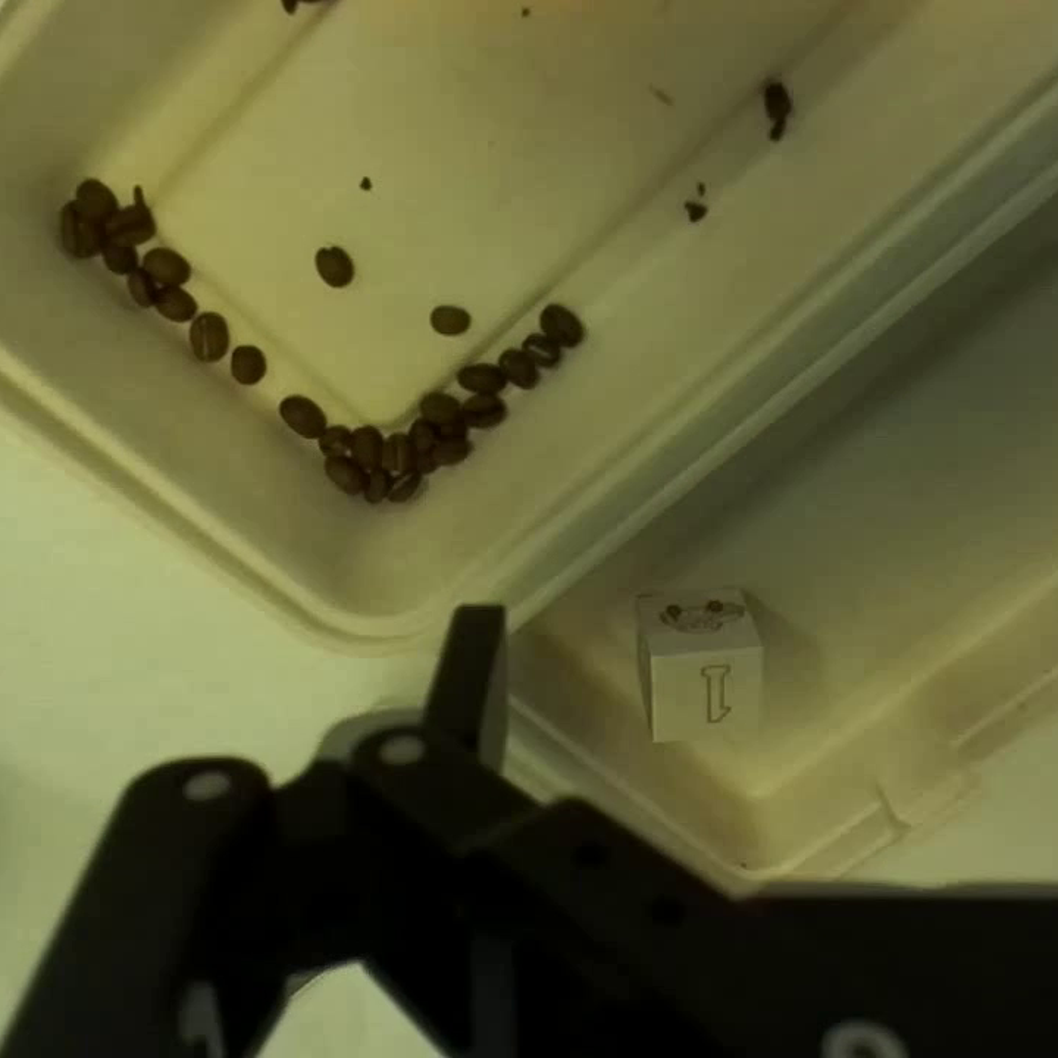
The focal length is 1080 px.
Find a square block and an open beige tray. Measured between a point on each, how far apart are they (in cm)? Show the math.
Square block: pixel (703, 670), depth ≈ 28.3 cm
Open beige tray: pixel (963, 485), depth ≈ 30.1 cm
Difference in the image plane ≈ 8.9 cm
Depth difference = 30.1 - 28.3 = 1.8 cm
Total distance = sqrt(difference in the image plane^2 + depth difference^2) = sqrt(8.9^2 + 1.8^2) = 9.1 cm
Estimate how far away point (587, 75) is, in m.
0.25
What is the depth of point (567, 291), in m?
0.27
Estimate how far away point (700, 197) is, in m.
0.26
